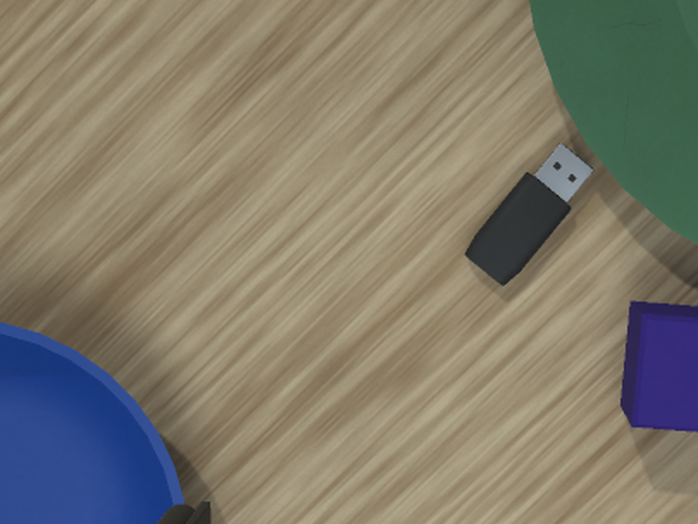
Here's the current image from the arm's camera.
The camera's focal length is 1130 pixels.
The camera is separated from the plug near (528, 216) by 30.8cm.
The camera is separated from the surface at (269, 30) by 32.0cm.
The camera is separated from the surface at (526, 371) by 32.0cm.
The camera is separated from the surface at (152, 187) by 32.8cm.
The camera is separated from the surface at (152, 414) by 33.5cm.
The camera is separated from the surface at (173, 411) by 33.4cm.
